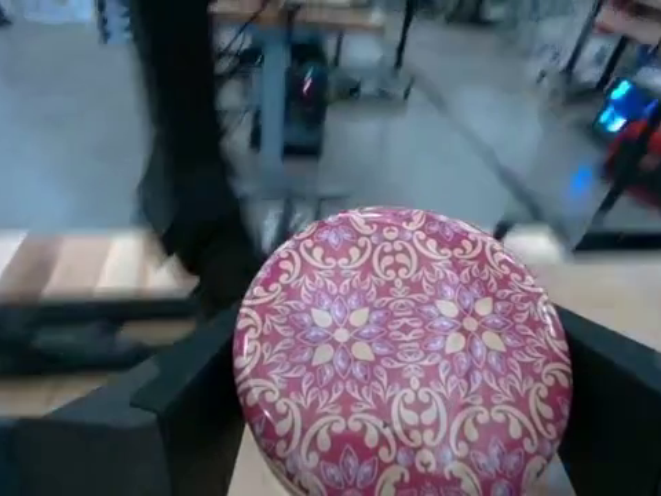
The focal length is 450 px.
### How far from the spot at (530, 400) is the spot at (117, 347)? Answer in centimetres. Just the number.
36.5

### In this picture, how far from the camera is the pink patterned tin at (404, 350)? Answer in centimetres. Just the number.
7.3

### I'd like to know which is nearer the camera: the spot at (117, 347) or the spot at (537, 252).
spot at (117, 347)

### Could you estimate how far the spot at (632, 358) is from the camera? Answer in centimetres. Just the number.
7.1

